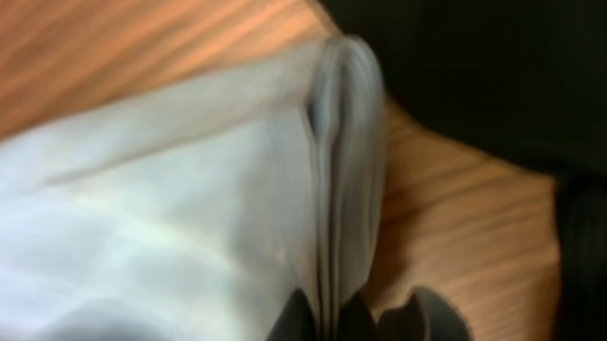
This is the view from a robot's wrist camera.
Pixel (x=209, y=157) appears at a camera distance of 16.1 cm.
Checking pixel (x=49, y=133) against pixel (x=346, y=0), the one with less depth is pixel (x=346, y=0).
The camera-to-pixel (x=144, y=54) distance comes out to 15.8 cm.
